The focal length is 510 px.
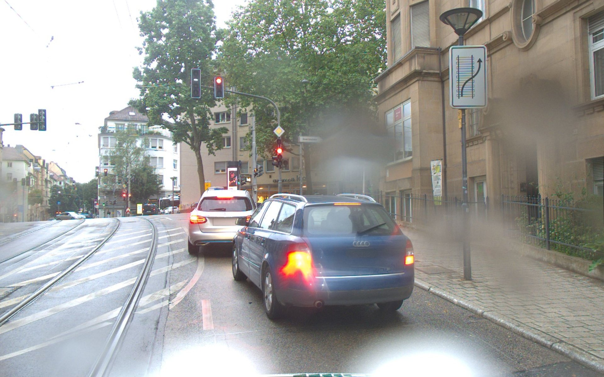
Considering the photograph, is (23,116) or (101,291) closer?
(101,291)

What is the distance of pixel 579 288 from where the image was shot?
7495 mm

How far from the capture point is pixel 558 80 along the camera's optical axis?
1257cm

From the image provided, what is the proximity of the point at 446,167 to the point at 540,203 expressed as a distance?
309 inches

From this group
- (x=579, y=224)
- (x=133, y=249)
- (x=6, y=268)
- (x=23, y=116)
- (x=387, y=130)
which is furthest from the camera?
(x=23, y=116)

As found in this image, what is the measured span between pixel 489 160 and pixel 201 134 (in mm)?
41484

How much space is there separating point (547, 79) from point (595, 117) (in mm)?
1576

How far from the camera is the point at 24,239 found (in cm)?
1733

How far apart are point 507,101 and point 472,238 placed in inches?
152

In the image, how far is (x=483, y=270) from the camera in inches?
353

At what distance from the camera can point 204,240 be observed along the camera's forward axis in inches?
446

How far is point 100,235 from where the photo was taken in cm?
1758

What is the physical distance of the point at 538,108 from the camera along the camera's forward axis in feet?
42.8

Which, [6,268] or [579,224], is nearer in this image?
[579,224]

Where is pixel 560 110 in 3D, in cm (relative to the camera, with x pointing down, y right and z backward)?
(-173, 609, -1223)

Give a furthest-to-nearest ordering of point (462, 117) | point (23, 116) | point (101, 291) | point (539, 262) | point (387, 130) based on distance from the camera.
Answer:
point (23, 116) → point (387, 130) → point (462, 117) → point (539, 262) → point (101, 291)

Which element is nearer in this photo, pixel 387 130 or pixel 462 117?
pixel 462 117

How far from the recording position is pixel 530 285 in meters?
7.70

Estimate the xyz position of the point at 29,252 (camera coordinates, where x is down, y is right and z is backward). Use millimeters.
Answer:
(1638, -7144, -13091)

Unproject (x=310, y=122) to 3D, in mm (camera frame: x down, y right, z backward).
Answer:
(-6314, 408, -53273)

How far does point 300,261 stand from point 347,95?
47.2 meters

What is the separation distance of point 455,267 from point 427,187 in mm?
8943

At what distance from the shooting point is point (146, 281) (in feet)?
27.7
